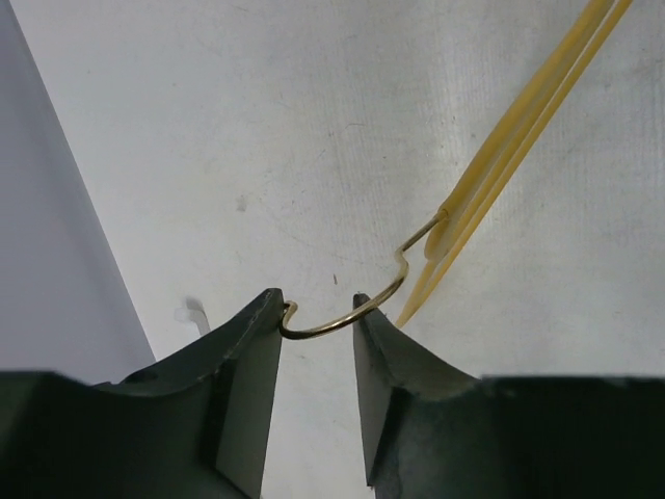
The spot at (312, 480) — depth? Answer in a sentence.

From the viewpoint of this photo, the spot at (312, 480) is 58.4 centimetres away.

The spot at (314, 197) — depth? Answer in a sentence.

From the viewpoint of this photo, the spot at (314, 197) is 40.0 centimetres away.

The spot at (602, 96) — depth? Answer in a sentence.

From the viewpoint of this photo, the spot at (602, 96) is 27.1 centimetres away.

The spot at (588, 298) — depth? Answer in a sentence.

From the viewpoint of this photo, the spot at (588, 298) is 32.4 centimetres away.

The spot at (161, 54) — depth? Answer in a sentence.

From the viewpoint of this photo, the spot at (161, 54) is 41.6 centimetres away.

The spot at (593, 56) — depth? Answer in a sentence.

From the viewpoint of this photo, the spot at (593, 56) is 26.5 centimetres away.

